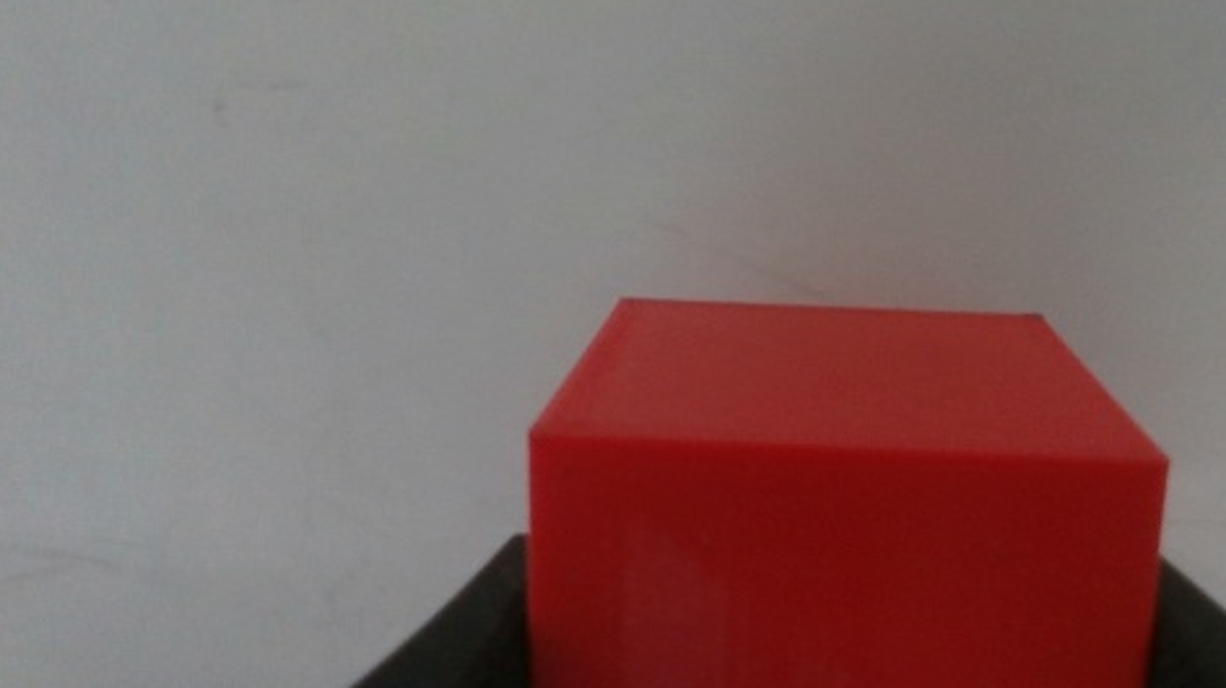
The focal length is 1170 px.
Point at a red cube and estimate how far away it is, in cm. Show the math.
Location: (840, 530)
Edges: (531, 541), (1159, 541)
Apparent span = 1159 − 531 = 628 px
True span ≈ 5.2 cm
Distance = focal length × true span ÷ apparent span = 1170 × 5.2 ÷ 628 = 9.7 cm
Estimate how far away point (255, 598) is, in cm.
18.5
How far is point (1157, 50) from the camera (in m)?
0.16
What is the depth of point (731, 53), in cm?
16.1
